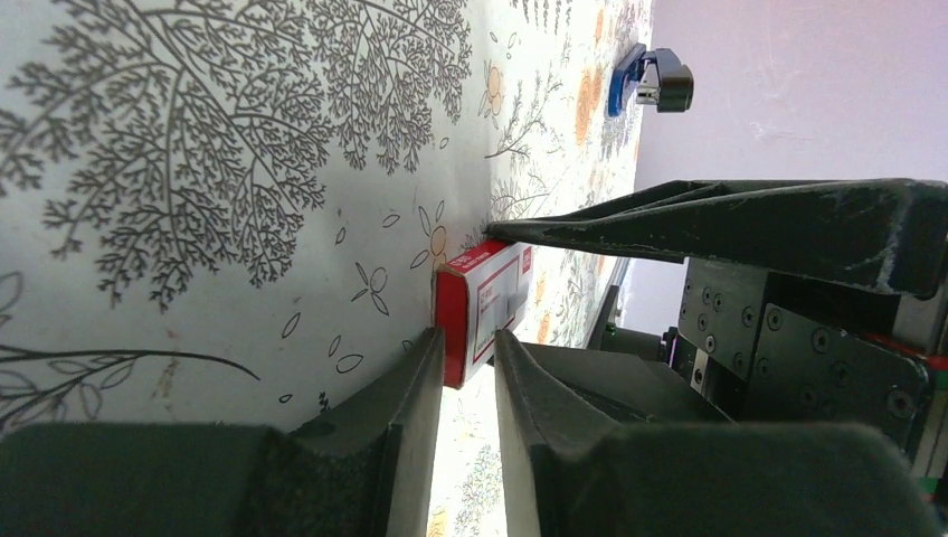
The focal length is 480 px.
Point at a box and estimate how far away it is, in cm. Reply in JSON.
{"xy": [482, 282], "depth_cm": 15.5}
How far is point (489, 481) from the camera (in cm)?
24.0
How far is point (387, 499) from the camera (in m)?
0.065
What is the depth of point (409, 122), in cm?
11.9
